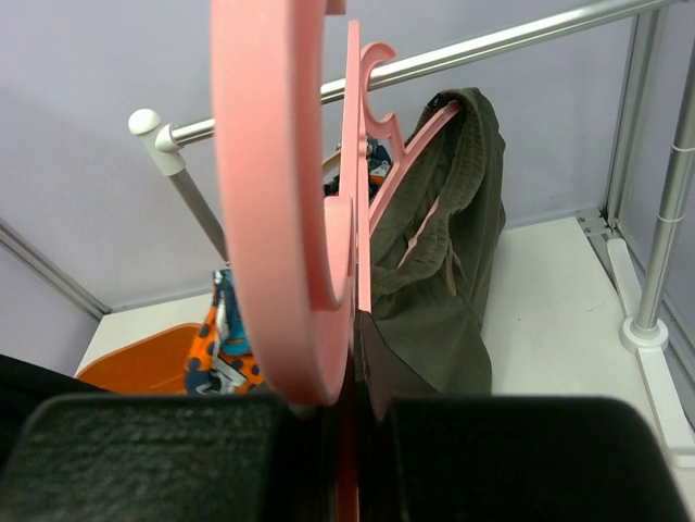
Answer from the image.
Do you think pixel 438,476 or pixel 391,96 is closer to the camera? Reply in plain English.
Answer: Should be pixel 438,476.
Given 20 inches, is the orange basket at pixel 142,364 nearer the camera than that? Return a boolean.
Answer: False
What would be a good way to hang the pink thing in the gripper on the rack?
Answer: Place its hook over the metal bar.
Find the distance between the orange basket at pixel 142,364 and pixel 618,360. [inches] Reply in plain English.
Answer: 29.9 inches or so.
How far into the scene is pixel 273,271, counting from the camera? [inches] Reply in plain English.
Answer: It's roughly 2.0 inches from the lens.
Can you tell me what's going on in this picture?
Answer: A gripper is holding a pink clothes hanger close to the camera, in front of a metal clothes rack with an olive-green garment hanging from it and an orange container behind.
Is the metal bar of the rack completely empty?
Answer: No, clothing is hanging from it.
